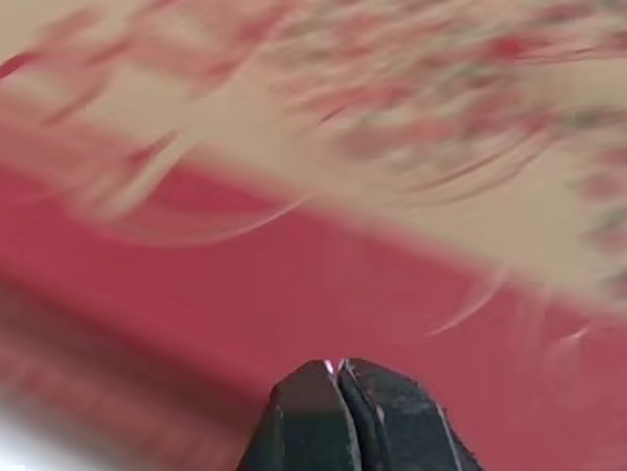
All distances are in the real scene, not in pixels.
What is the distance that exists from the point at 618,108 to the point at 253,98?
0.289 ft

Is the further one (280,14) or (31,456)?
(280,14)

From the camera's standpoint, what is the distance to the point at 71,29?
0.180 m

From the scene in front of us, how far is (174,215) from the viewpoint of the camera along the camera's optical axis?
0.462ft

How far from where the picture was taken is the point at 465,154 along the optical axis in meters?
0.168

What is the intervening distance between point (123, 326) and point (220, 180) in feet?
0.132

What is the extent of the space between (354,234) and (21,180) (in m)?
0.064

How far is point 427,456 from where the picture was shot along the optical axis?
6.8cm

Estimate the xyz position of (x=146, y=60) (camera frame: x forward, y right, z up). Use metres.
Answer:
(0.176, -0.039, 0.040)

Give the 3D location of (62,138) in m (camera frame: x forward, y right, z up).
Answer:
(0.152, -0.051, 0.019)

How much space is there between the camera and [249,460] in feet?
0.245

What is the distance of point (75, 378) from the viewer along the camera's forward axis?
0.450ft

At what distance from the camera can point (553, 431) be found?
0.118 metres

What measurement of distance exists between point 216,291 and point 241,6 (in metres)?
0.097

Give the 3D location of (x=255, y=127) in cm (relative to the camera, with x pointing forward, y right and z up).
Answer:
(16.4, -1.3, 2.3)

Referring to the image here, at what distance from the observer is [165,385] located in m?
0.126

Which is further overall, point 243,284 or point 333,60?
point 333,60

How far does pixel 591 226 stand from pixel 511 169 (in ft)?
0.069

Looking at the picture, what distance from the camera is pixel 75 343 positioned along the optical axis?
130 millimetres

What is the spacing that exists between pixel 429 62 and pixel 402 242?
0.065 metres
